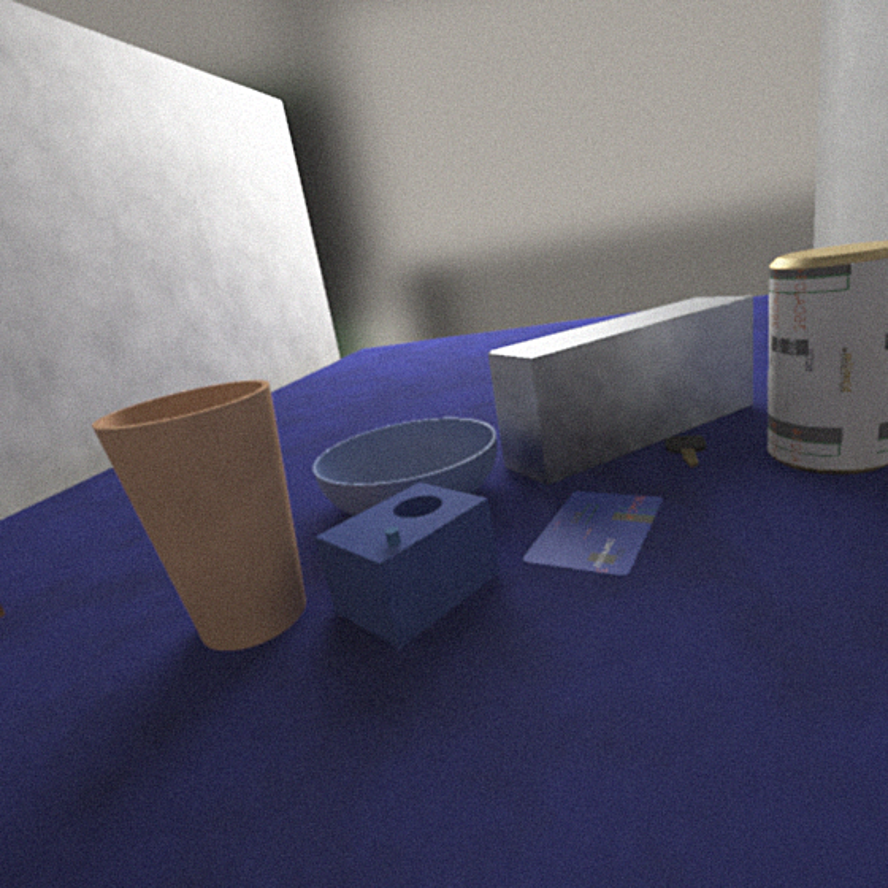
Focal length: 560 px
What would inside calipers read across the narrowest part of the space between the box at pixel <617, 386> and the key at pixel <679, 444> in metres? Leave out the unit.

0.005

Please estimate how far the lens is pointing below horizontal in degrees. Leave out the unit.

18

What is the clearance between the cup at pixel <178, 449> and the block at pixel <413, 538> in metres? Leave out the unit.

0.013

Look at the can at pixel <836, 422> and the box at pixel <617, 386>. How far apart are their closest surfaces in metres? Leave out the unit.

0.065

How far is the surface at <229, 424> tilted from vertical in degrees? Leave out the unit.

6

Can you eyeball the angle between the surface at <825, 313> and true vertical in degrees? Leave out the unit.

0

